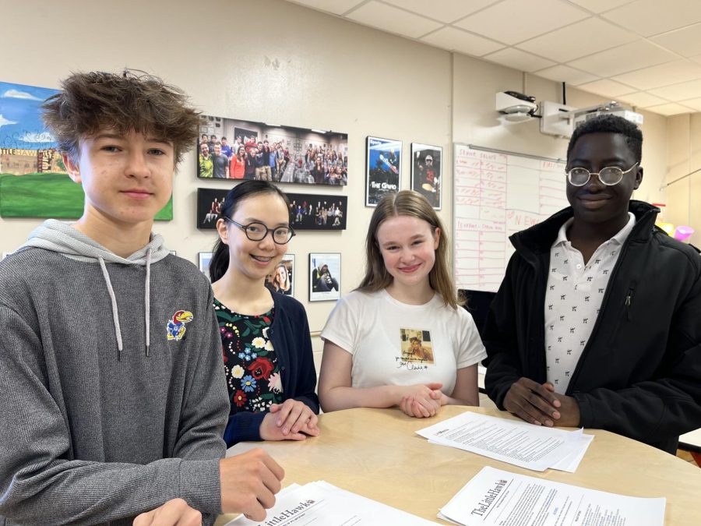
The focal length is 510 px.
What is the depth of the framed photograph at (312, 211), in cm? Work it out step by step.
Endpoints: (289, 211), (346, 213)
True size ≈ 36.0 cm
Size in pixels = √((346 - 289)² + (213 - 211)²) = 57 px
Depth = focal length · true size / size in pixels = 510 · 36.0 / 57 = 322.1 cm
